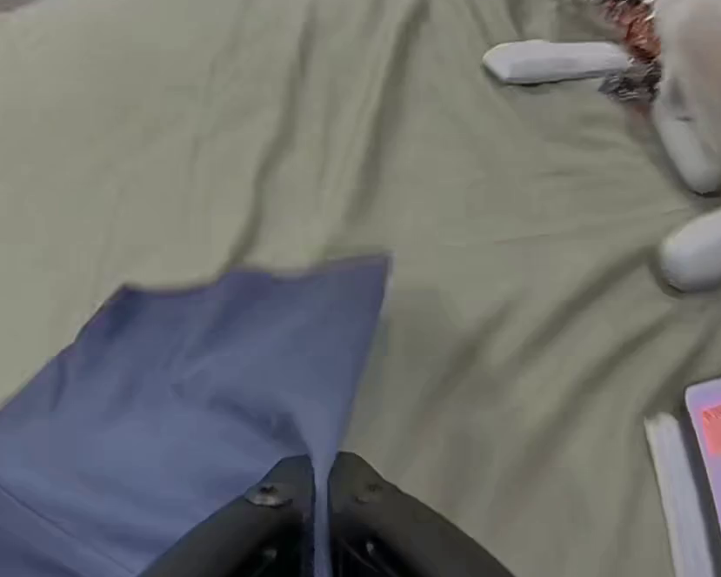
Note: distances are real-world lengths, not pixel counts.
The distance of the spot at pixel (617, 289) from the spot at pixel (551, 191) is about 83 millimeters.
The camera depth at the spot at pixel (551, 191) is 312 millimeters.
When the spot at pixel (241, 311) and the spot at pixel (115, 268) are compared by distance to the camera, the closer is the spot at pixel (241, 311).
